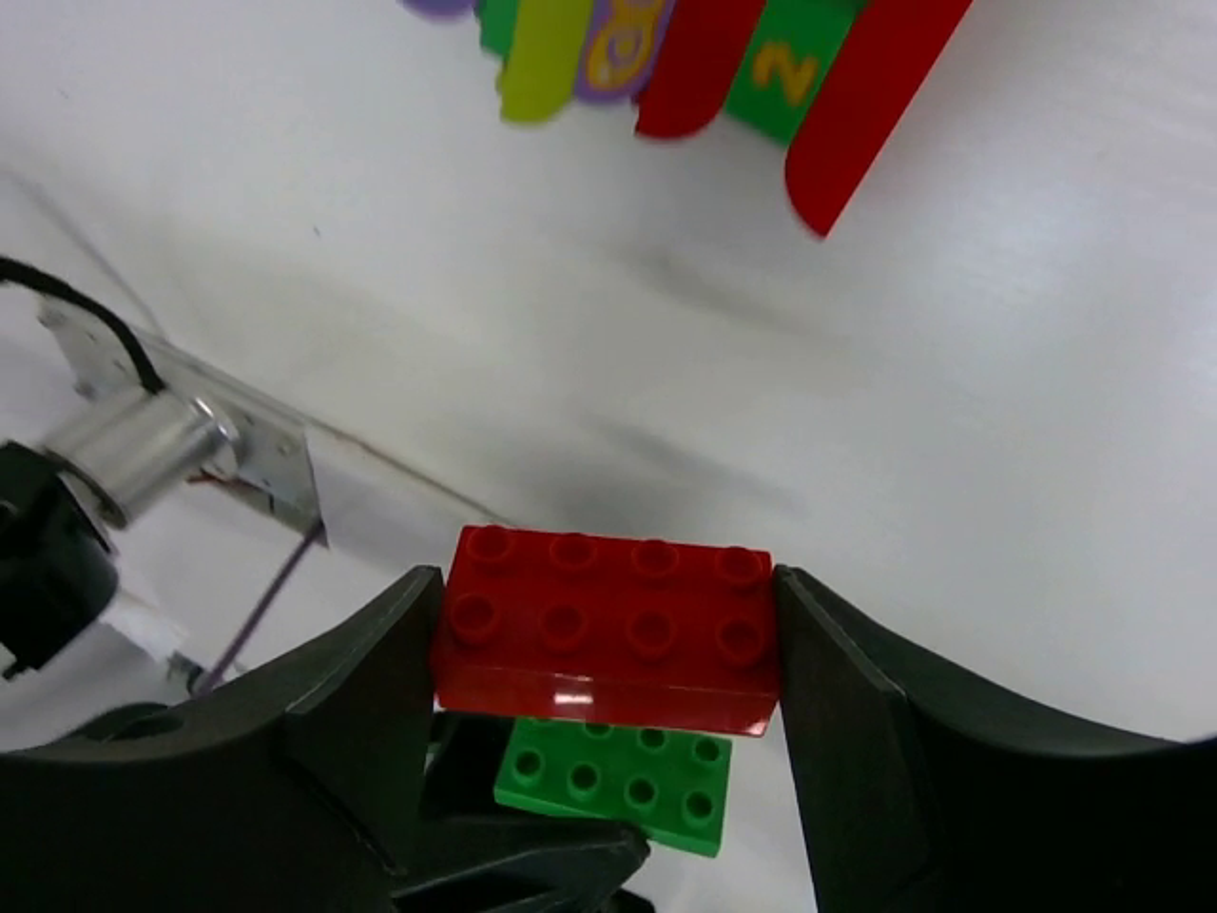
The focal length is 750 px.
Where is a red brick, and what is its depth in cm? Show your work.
Position in the image: (609, 609)
Opposite edges: (443, 616), (774, 645)
Size in the image = √((774 − 443)² + (645 − 616)²) = 332 px
True size ≈ 6.0 cm
Distance from the camera = focal length × true size / size in the image = 750 × 6.0 / 332 = 13.6 cm
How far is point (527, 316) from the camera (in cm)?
29.8
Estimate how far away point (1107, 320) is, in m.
0.204
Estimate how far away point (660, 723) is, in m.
0.140
